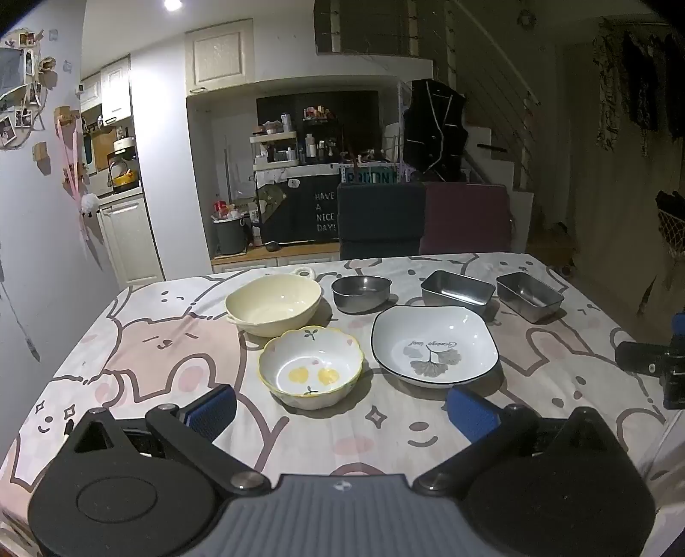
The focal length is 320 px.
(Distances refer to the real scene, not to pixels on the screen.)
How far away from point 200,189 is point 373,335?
6.893 ft

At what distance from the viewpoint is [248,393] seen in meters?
0.443

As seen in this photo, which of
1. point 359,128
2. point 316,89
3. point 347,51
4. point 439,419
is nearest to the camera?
point 439,419

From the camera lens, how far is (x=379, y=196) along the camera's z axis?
1306mm

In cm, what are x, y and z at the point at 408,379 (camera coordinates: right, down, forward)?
(9.0, 8.9, 42.0)

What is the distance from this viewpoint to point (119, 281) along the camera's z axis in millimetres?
2288

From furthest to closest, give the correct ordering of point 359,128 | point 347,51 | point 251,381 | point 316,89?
point 359,128 > point 316,89 > point 347,51 > point 251,381

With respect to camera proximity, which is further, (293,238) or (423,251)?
(293,238)

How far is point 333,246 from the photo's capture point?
236.8 centimetres

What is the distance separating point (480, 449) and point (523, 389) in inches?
16.55

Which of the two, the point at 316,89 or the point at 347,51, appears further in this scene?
the point at 316,89

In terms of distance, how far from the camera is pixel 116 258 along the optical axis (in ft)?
7.129

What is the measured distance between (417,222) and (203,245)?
1.601m

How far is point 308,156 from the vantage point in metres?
2.088

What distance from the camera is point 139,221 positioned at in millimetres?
2041

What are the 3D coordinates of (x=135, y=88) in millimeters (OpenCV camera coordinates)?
(-1450, -1577, 1467)

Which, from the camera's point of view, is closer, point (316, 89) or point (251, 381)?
point (251, 381)

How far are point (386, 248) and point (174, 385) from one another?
1.178 metres

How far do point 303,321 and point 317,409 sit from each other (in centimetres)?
17.5

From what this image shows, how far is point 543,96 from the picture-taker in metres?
1.974

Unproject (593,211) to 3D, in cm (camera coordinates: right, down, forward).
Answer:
(232.6, -94.4, 217.2)

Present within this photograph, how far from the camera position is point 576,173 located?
7.453ft

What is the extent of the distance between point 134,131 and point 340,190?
1.712 m
